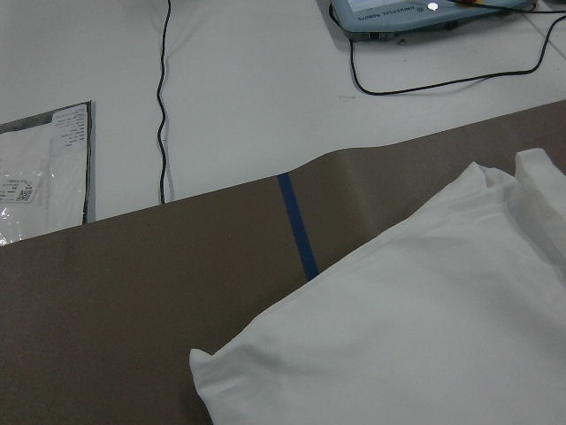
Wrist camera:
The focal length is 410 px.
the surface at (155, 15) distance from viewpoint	70 cm
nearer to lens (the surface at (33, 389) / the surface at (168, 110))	the surface at (33, 389)
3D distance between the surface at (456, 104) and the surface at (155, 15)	51 cm
